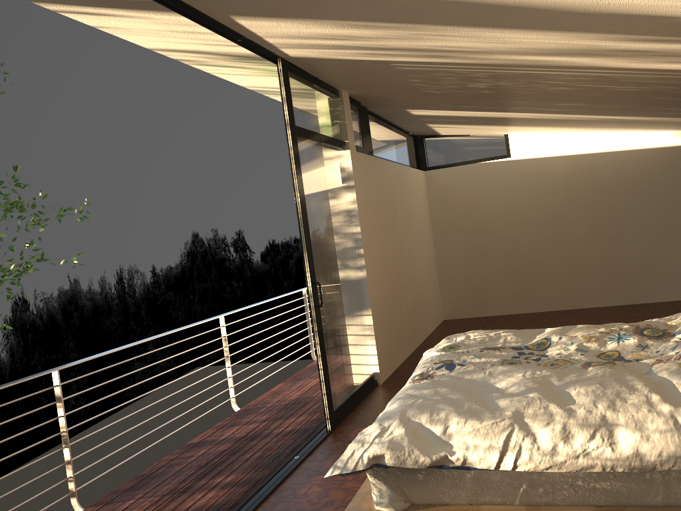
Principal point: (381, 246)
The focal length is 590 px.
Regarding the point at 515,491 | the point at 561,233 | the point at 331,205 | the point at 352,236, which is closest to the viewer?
the point at 515,491

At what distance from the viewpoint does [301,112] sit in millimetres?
4063

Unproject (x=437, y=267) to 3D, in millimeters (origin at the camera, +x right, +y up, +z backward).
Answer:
(742, -269, -7749)

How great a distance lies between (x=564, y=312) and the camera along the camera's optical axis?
23.5ft

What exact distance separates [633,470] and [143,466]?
88.2 ft

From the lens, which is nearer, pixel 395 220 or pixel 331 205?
pixel 331 205

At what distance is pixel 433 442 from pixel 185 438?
93.0 feet

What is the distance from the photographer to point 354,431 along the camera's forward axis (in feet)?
12.6

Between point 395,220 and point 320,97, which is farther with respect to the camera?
point 395,220

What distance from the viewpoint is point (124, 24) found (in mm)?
3232

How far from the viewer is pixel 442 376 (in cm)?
265

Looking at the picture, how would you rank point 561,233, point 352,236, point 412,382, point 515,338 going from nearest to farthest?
point 412,382
point 515,338
point 352,236
point 561,233

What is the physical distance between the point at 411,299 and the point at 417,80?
2.57 metres

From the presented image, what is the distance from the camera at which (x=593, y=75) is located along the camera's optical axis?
13.6 ft

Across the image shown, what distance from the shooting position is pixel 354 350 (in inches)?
177

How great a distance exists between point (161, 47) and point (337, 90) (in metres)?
1.52

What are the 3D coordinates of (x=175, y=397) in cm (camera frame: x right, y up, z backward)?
(-1201, -879, -3428)

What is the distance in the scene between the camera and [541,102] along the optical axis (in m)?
5.25

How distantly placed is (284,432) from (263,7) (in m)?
2.66

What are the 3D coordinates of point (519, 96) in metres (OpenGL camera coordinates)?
(1.17, 1.27, -4.96)

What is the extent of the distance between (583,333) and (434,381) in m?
0.92

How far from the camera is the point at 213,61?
4.04m

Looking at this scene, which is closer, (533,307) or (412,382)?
(412,382)
